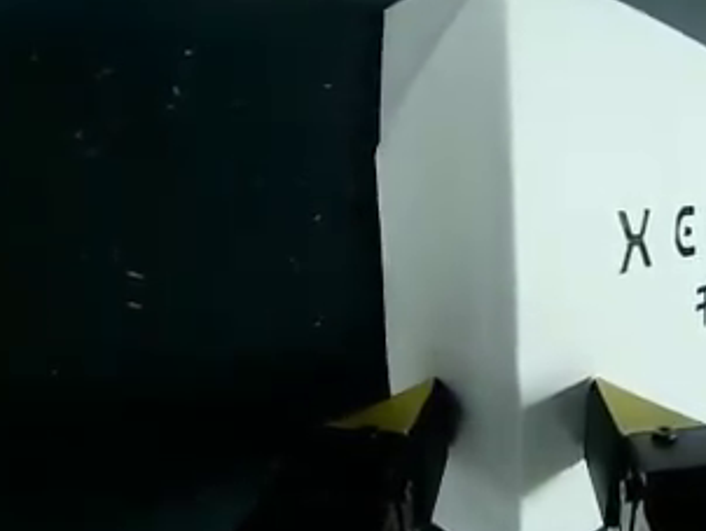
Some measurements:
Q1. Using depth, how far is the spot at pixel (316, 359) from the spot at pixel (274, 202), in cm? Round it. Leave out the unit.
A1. 4

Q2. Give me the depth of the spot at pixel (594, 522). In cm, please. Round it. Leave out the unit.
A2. 11

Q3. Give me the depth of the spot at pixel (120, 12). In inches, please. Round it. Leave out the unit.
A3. 4

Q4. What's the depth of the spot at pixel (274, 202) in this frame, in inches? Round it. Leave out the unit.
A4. 4

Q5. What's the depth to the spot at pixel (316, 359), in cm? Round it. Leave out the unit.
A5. 12

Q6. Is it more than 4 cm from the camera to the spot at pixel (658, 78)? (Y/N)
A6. Y

